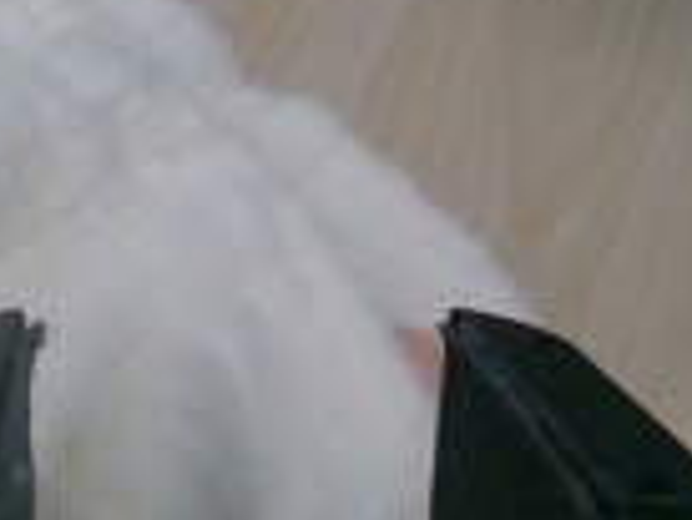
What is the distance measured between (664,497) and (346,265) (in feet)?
0.344

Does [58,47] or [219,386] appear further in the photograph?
[58,47]

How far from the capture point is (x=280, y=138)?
0.635 ft

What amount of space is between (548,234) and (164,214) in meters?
0.074

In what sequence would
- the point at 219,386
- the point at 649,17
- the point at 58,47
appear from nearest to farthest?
1. the point at 219,386
2. the point at 58,47
3. the point at 649,17

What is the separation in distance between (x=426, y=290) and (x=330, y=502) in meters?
0.046

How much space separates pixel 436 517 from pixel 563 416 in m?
0.028

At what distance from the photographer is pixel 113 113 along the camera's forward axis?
182 mm

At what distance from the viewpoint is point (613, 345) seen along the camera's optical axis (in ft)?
0.648

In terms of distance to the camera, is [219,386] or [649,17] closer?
[219,386]

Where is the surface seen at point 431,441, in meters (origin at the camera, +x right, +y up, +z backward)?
(0.012, -0.027, -0.164)

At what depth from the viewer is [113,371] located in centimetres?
14.8

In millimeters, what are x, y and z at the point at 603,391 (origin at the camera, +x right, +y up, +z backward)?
(20, -11, -91)

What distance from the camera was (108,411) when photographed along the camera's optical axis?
14.3 centimetres

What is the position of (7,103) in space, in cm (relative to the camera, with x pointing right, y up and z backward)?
(-5.5, 2.6, -17.5)

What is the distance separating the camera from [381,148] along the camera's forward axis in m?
0.204

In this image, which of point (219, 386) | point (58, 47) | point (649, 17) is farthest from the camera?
point (649, 17)

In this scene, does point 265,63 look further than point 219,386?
Yes

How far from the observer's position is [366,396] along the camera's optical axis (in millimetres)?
163

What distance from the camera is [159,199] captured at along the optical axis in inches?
6.70

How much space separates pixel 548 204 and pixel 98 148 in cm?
8.5

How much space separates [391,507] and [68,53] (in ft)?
0.313

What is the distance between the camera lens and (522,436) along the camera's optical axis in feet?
0.288
